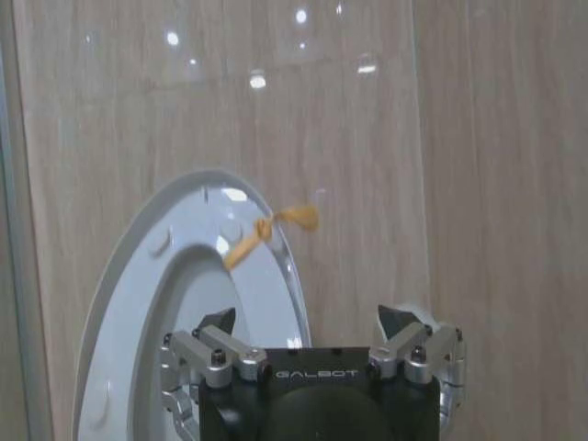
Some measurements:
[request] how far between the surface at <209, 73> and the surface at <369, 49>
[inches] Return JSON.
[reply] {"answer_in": 16.4}
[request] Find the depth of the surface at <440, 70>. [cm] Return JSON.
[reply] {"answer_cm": 64.7}
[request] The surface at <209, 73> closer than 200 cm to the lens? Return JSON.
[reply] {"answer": true}
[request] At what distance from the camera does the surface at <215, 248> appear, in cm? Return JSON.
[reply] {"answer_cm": 49.0}
